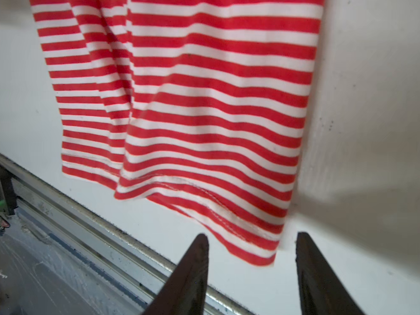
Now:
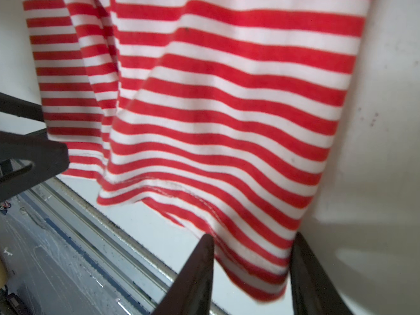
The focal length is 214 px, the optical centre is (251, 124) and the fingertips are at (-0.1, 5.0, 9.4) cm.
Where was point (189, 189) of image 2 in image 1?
[192, 181]
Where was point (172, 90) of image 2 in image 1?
[178, 101]
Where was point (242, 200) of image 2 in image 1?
[239, 184]
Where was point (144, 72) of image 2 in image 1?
[154, 88]
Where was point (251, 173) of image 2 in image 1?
[244, 162]
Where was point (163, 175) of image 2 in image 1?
[170, 172]
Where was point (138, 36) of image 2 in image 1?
[149, 60]
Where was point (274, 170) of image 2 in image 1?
[262, 158]
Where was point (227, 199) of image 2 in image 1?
[225, 185]
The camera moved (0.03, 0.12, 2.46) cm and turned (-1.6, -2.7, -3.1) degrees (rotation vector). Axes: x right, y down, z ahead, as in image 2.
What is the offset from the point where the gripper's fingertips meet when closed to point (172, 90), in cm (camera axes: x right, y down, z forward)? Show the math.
Same point in image 1: (178, 101)
Lens distortion: small
Corrected for the turn = (178, 101) rotated by (1.6, 2.7, 3.1) degrees = (190, 92)
Parallax in x = 190 - 172 = 18 px
Pixels from centre = 190 - 251 = -61 px
Depth = (focal length * move right - pixels from centre * move ahead) / parallax = (214 * 0.03 - (-61) * 2.46) / 18 = (6.42 - (-150.06)) / 18 = 156.48 / 18 = 8.7 cm
Right of the camera = (x - centre x) * depth / focal length = (172 - 251) * 8.7 / 214 = -3.2 cm
Down from the camera = (y - centre y) * depth / focal length = (90 - 124) * 8.7 / 214 = -1.4 cm
From the fingertips = (right, down, depth) - fingertips = (-3.2, -1.4, 8.7) - (-0.1, 5.0, 9.4) = (-3.1, -6.4, -0.7) cm
Between the fingers? no
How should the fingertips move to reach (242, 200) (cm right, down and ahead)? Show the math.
Same point in image 1: (239, 184)
Lens distortion: small, but non-square pixels can throw off triangulation
Depth: about 8.8 cm
Right of the camera = (x - centre x) * depth / focal length = (242 - 251) * 8.8 / 214 = -0.4 cm
Down from the camera = (y - centre y) * depth / focal length = (200 - 124) * 8.8 / 214 = 3.1 cm
From the fingertips = (right, down, depth) - fingertips = (-0.4, 3.1, 8.8) - (-0.1, 5.0, 9.4) = (-0.3, -1.9, -0.6) cm
Between the fingers? no
